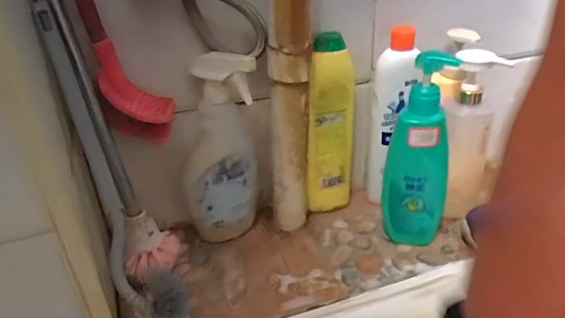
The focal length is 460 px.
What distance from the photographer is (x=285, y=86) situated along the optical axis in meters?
0.529

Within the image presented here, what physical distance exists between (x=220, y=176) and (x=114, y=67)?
0.179m

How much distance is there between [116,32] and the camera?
52.0 centimetres

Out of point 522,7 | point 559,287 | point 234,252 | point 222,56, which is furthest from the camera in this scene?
point 522,7

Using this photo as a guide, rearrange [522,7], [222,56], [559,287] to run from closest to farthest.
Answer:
[559,287] < [222,56] < [522,7]

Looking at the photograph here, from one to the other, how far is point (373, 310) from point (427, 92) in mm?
258

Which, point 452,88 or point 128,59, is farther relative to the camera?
point 452,88

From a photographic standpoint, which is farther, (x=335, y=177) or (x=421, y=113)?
(x=335, y=177)

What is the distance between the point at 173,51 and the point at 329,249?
1.056ft

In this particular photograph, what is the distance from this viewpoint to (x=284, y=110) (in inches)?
21.65

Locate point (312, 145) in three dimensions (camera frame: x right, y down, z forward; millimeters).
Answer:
(41, -19, 622)

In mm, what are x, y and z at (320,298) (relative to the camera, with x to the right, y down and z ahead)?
(44, 164, 541)

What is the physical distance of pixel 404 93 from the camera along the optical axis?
0.600 m

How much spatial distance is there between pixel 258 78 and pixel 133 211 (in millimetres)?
219

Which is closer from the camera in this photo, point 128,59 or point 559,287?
point 559,287

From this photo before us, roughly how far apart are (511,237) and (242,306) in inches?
15.19

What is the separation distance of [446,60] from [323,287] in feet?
0.973

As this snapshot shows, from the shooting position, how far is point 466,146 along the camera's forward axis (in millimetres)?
664

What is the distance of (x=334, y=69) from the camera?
575 mm

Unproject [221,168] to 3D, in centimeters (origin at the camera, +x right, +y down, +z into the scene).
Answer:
(-7.7, 1.1, 57.6)

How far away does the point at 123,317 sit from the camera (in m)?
0.465

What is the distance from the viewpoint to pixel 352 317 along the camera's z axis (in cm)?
52.3

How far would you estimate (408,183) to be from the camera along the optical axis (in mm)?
557
